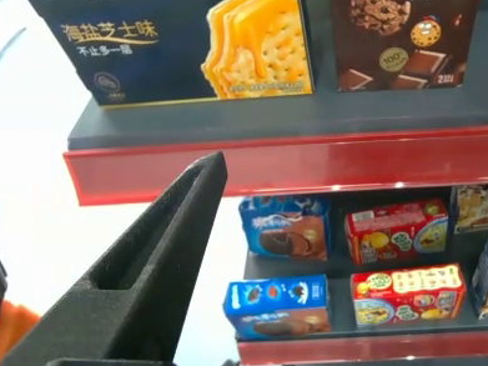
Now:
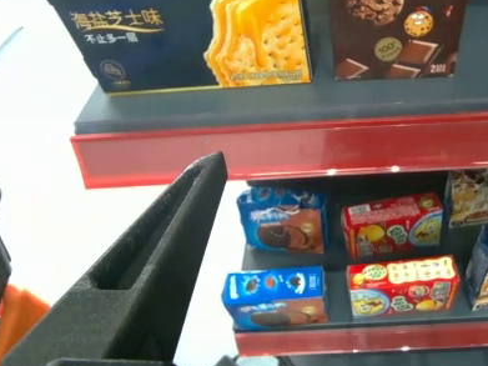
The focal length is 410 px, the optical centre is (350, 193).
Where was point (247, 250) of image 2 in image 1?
[249, 257]
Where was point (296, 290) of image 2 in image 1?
[299, 300]
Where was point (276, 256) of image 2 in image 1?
[279, 263]
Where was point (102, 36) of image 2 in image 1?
[95, 49]
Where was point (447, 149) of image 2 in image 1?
[455, 163]
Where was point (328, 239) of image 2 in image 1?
[332, 245]
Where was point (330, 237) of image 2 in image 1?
[333, 244]
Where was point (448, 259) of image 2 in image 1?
[454, 267]
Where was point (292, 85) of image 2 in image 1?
[294, 97]
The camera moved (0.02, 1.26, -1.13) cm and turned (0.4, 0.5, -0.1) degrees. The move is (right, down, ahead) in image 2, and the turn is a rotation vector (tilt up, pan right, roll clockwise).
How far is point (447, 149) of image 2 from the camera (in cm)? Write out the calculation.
In image 1: (455, 163)
Lens distortion: small
Without the rotation = (455, 163) rotated by (-0.4, -0.5, 0.1) degrees = (451, 166)
Parallax in y = 166 - 149 = 17 px
Pixels from centre = 166 - 193 = -27 px
Depth = (focal length * move down - pixels from centre * move ahead) / parallax = (410 * 1.26 - (-27) * (-1.13)) / 17 = (516.6 - 30.51) / 17 = 486.09 / 17 = 28.6 cm
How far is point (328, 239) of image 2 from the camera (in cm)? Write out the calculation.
In image 1: (332, 245)
Lens distortion: small
Without the rotation = (332, 245) rotated by (-0.4, -0.5, 0.1) degrees = (328, 248)
Parallax in y = 248 - 239 = 9 px, too small to triangulate
Estimated depth ≈ 63.9 cm
